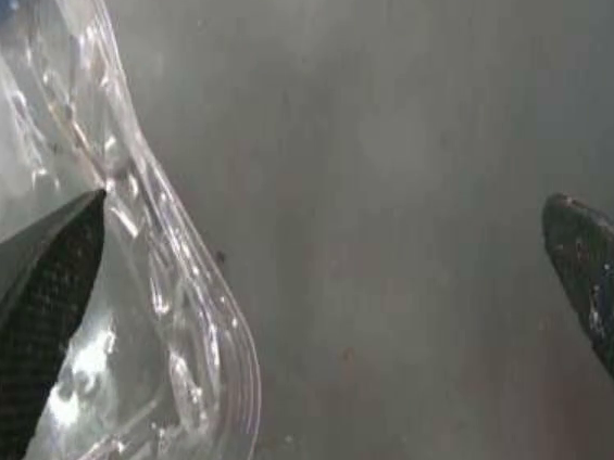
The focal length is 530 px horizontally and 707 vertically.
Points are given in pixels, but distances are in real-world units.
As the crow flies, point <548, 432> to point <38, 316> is 0.123 meters.
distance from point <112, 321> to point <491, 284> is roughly 0.103 meters
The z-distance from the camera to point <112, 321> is 0.138 meters.
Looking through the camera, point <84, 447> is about 0.132 meters away.
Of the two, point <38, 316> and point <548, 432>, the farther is point <548, 432>.
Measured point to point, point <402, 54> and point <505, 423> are 0.083 meters apart.
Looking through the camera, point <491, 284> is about 0.148 meters away.
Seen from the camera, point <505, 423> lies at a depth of 0.141 meters.
